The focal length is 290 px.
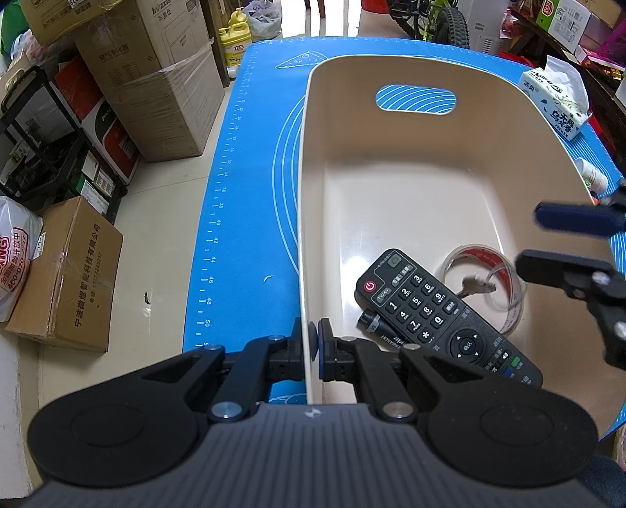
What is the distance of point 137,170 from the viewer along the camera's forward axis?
94.0 cm

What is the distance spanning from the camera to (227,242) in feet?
0.867

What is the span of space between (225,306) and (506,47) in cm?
158.7

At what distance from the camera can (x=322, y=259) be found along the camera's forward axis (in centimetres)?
23.5

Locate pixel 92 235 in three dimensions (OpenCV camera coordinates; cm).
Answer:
(-62.3, -5.5, 64.4)

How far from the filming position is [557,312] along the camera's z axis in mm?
169

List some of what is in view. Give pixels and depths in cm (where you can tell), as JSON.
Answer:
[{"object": "cream bin", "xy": [411, 188], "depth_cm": 27.7}, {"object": "white bottle", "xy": [592, 177]}, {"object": "key", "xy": [478, 285], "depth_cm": 22.8}, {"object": "tissue box", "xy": [555, 103]}, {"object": "black remote", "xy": [438, 312], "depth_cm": 19.2}, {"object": "mat", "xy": [250, 188], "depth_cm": 29.0}]

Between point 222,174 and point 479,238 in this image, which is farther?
point 222,174

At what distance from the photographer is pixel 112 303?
71.9 centimetres

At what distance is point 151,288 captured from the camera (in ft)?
2.411

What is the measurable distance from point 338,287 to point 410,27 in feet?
3.682

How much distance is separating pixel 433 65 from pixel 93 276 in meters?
0.873

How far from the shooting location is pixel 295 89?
1.185 feet

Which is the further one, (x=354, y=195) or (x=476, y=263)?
(x=354, y=195)

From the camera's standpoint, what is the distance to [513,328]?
206 millimetres

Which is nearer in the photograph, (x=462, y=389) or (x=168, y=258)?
(x=462, y=389)

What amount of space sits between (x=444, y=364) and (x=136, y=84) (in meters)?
0.944

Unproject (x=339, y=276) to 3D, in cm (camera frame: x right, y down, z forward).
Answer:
(2.1, 1.7, 23.9)
